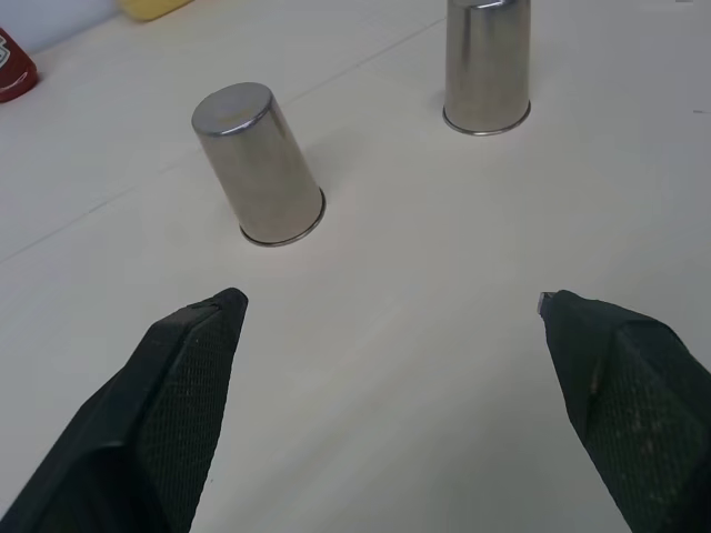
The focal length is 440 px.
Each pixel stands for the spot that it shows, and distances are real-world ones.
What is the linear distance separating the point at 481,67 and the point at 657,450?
0.756 feet

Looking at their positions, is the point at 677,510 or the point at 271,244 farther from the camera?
the point at 271,244

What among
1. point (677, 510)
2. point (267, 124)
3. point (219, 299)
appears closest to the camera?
point (677, 510)

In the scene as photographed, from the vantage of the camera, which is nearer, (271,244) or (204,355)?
(204,355)

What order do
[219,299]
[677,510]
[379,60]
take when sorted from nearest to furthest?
[677,510], [219,299], [379,60]

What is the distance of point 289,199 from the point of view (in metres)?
0.24

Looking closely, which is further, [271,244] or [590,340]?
[271,244]

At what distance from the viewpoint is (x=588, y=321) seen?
0.264 feet

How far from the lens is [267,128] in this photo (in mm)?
214

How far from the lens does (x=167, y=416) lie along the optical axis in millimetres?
64

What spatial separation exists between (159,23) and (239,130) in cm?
43.4

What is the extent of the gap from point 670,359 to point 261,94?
0.665 ft

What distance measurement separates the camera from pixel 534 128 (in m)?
0.27

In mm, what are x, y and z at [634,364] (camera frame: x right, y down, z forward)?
(43, 15, 67)

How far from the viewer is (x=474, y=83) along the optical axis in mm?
253

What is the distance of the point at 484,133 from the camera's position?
276mm

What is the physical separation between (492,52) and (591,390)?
8.43 inches

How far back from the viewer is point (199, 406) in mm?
75

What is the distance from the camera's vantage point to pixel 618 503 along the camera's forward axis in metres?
0.07

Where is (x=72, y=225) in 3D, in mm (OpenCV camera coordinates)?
(-204, -31, 312)

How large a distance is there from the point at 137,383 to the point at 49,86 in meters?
0.58

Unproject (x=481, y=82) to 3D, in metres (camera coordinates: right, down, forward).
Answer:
(0.073, -0.107, 0.251)
